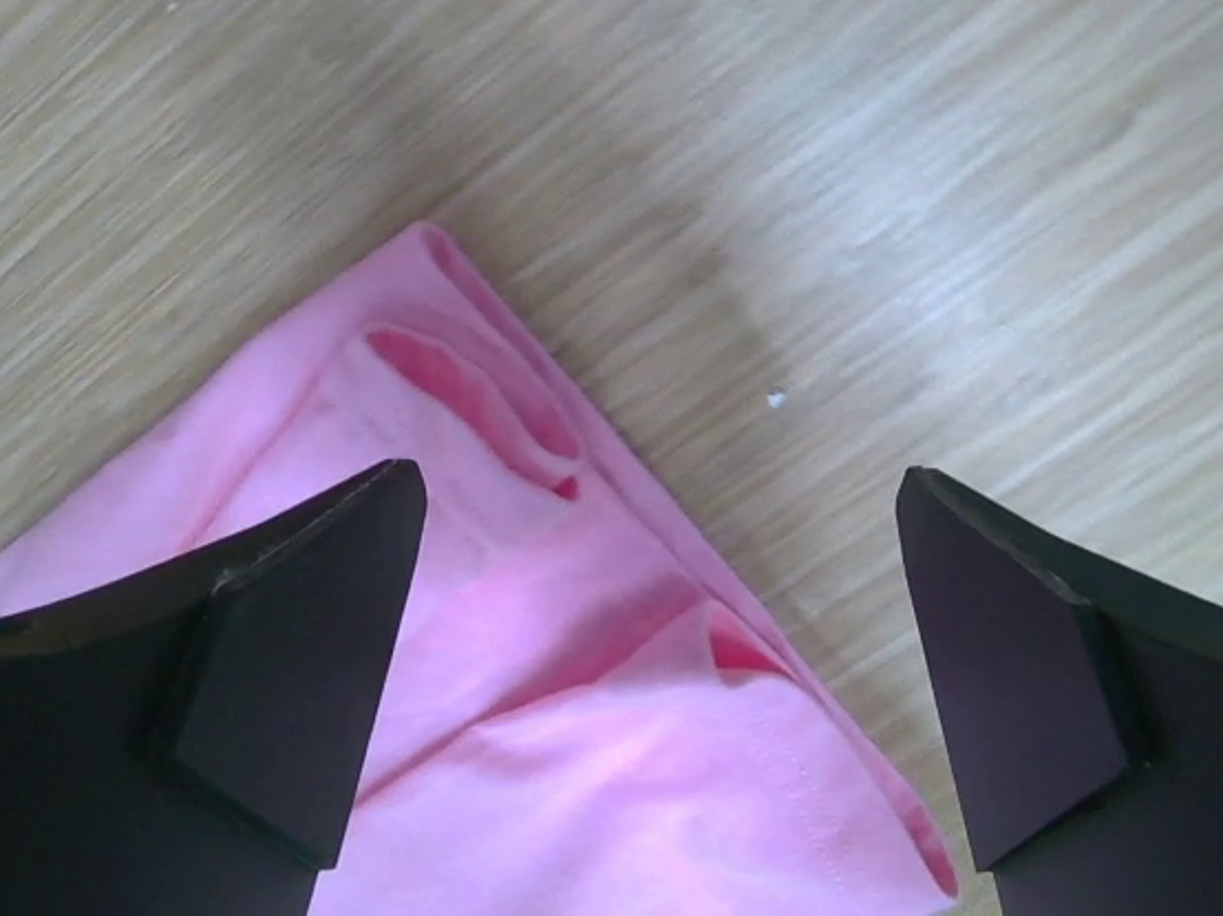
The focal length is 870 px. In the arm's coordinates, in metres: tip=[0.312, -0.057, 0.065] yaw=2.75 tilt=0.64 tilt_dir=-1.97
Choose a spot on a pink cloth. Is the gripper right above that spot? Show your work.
Pink cloth: at (605, 738)
Going straight down, the gripper lands at: (656, 409)
Offset right in the picture ≈ -0.013 m
Offset up in the picture ≈ -0.087 m
Picture right, in the arm's axes = (cos(yaw), sin(yaw)) = (cos(2.75), sin(2.75)) = (-0.924, 0.382)
Picture up, in the arm's axes = (-sin(yaw), cos(yaw)) = (-0.382, -0.924)
Move = offset right * picture right + offset up * picture up = -0.013 * (-0.924, 0.382) + (-0.087) * (-0.382, -0.924) = (0.045, 0.075) m
New position = tip + move = (0.312, -0.057) + (0.045, 0.075) = (0.357, 0.018) m
Distance to move = sqrt(0.045^2 + 0.075^2) = 0.087 m
Lined up (within 0.02 m)? 0.087 >= 0.02, so no
